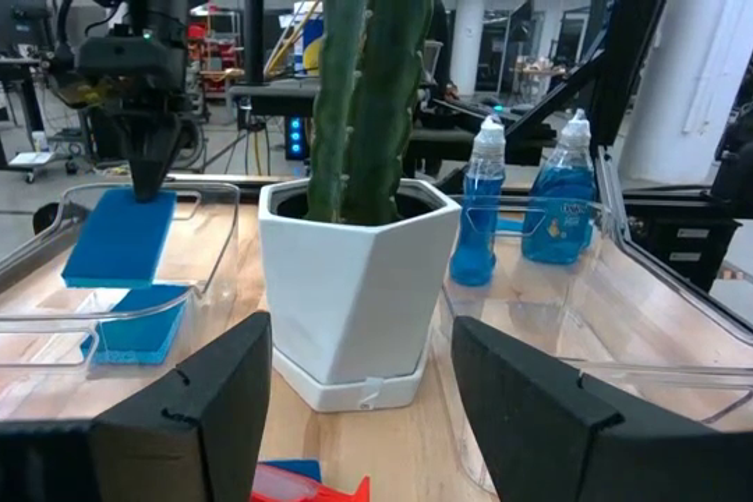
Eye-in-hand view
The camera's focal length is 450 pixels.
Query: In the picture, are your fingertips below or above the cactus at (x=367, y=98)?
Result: below
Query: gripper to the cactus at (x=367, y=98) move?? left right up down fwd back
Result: 1.3 centimeters to the right, 5.1 centimeters up, 17.6 centimeters forward
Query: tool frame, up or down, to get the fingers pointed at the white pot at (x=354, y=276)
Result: down
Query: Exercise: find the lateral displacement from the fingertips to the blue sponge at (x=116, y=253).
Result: 17.1 centimeters to the left
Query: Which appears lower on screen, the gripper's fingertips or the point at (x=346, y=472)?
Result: the point at (x=346, y=472)
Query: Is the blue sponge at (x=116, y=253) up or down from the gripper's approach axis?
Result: down
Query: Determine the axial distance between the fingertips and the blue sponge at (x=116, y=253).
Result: 22.6 centimeters
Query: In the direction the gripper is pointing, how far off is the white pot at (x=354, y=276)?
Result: 15.7 centimeters
